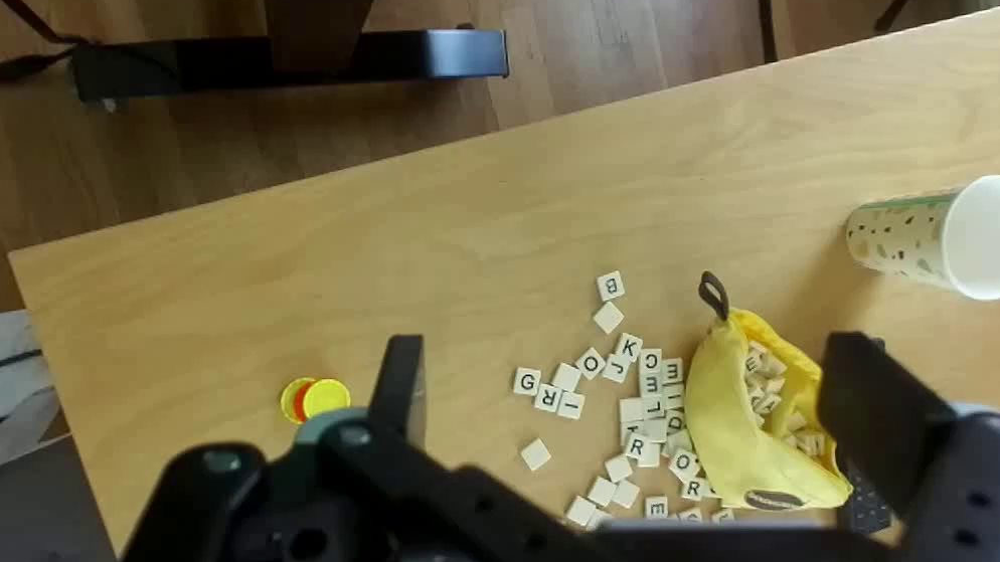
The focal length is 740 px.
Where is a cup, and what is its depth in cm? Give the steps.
Position in the image: (906, 239)
Edges: (935, 193), (958, 293)
Size in pixels = √((958 − 935)² + (293 − 193)²) = 103 px
Physical size ≈ 7.4 cm
Distance from the camera = focal length × physical size / size in pixels = 740 × 7.4 / 103 = 53.2 cm
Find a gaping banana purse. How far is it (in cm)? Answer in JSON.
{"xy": [723, 420], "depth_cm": 56.5}
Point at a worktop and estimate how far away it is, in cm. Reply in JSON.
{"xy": [444, 239], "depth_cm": 53.6}
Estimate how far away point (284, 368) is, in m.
0.515
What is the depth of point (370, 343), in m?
0.528
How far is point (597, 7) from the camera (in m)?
1.382
